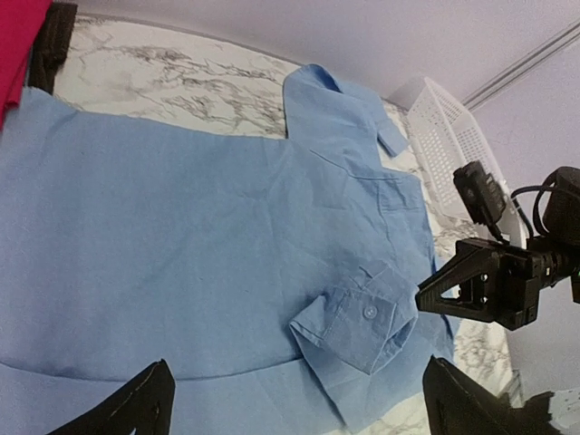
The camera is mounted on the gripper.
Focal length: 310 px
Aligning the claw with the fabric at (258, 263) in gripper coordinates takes 4.0 centimetres to the left and 8.1 centimetres down.
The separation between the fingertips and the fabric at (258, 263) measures 22.6 centimetres.
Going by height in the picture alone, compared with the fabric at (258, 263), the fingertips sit lower.
